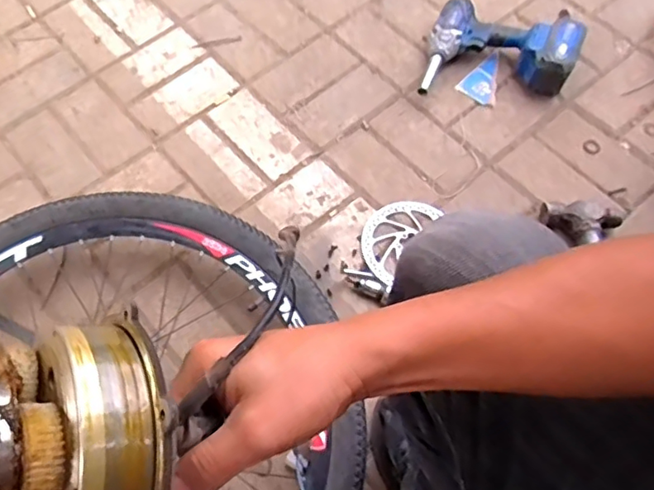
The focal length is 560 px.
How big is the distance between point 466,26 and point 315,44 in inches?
10.32

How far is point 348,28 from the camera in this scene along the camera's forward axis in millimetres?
1074

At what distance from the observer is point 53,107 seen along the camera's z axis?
0.946 meters

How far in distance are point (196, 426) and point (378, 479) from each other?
0.521m

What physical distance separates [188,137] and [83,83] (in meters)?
0.236

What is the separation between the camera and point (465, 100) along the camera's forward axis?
1.019 m

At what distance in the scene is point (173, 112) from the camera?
960 mm

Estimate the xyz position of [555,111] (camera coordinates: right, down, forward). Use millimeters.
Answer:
(376, -222, 1016)

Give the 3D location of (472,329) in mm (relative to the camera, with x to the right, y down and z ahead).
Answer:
(72, 44, 293)

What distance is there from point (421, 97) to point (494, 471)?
754mm

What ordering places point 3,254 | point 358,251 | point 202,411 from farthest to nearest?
1. point 358,251
2. point 3,254
3. point 202,411

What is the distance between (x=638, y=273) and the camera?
0.314m

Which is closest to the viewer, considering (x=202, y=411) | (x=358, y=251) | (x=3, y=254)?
(x=202, y=411)

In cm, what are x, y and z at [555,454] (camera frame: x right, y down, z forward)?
(14.2, 13.5, 36.9)

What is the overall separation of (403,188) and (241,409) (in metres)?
0.717

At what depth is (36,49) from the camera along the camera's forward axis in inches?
39.35

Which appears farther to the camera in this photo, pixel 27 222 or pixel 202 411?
pixel 27 222

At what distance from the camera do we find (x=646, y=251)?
321mm

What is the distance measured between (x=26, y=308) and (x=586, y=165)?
0.910 m

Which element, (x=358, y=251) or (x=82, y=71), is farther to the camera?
(x=82, y=71)

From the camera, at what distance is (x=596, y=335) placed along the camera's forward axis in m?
0.301

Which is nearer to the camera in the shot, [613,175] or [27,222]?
[27,222]

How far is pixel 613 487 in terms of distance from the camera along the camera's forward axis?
0.360 meters
